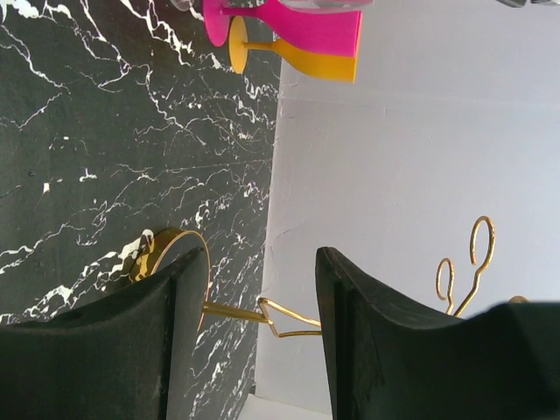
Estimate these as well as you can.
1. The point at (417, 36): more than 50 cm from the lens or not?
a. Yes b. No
a. Yes
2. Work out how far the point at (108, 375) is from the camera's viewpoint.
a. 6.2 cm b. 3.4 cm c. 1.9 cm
a. 6.2 cm
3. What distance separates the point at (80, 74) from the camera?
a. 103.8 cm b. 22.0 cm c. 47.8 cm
b. 22.0 cm
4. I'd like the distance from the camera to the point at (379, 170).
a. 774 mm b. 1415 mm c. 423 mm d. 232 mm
a. 774 mm
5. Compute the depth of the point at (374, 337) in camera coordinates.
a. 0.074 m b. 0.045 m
a. 0.074 m
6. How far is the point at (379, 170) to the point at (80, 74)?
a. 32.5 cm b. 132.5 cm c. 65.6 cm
c. 65.6 cm
